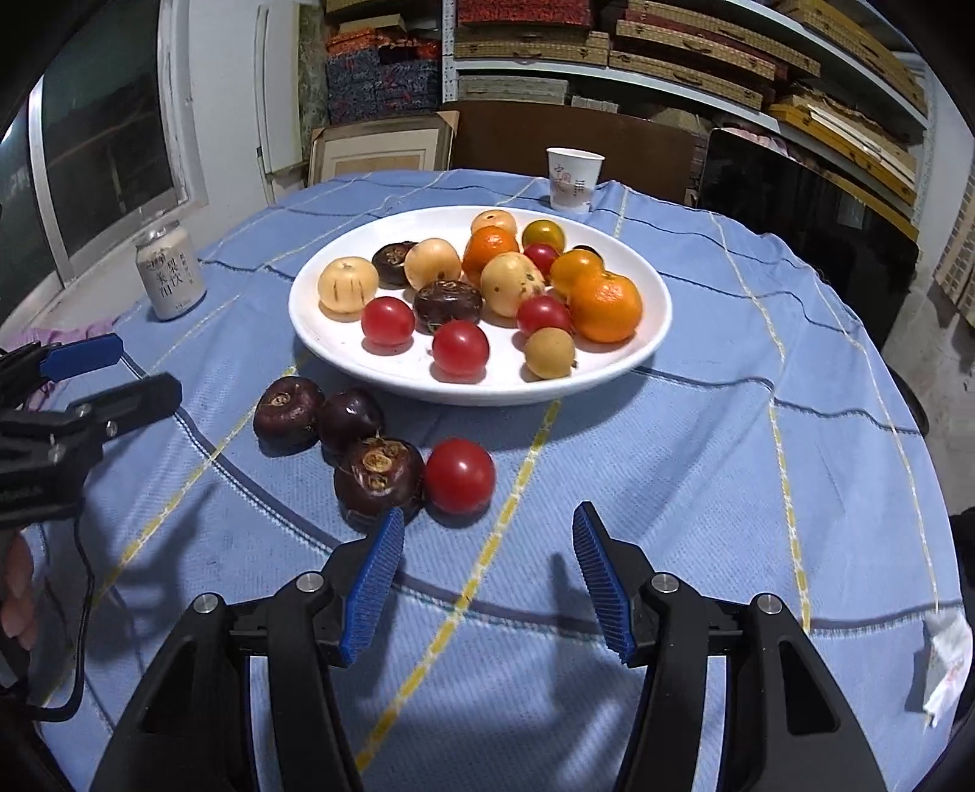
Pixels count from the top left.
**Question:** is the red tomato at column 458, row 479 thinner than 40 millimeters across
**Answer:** yes

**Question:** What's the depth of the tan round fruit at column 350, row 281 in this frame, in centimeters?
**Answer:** Looks like 21.2 centimeters.

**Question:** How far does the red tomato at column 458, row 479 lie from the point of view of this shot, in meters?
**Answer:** Depth: 0.141 meters.

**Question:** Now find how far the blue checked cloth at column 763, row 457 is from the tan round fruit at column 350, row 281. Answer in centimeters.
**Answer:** Somewhere around 27.1 centimeters.

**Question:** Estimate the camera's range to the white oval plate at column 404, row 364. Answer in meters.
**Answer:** About 0.204 meters.

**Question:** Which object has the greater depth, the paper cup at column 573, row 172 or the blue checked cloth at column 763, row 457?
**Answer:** My answer is the paper cup.

